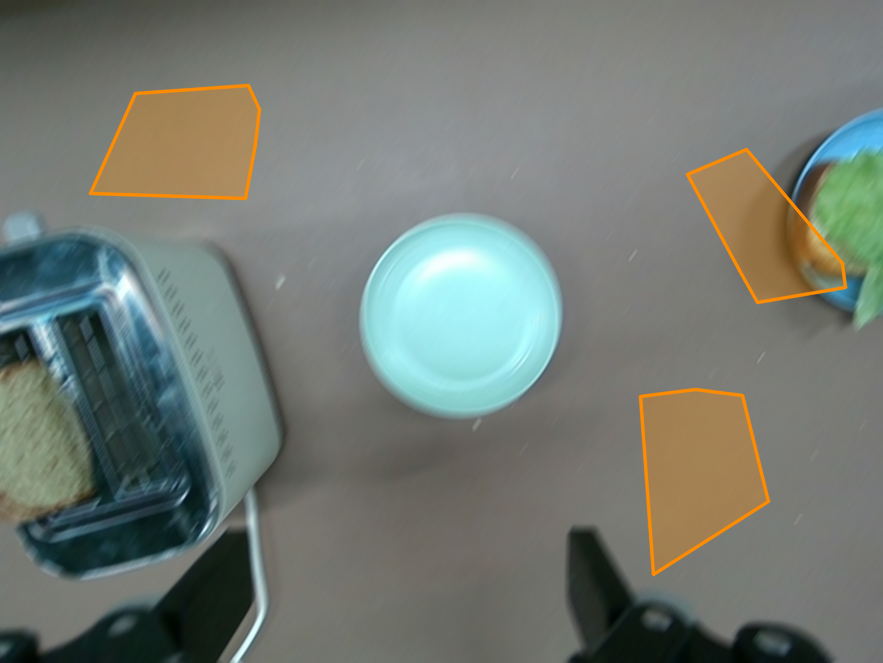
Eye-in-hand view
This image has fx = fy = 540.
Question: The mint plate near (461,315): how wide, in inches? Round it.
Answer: about 8 inches

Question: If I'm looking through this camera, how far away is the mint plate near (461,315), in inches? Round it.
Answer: about 22 inches

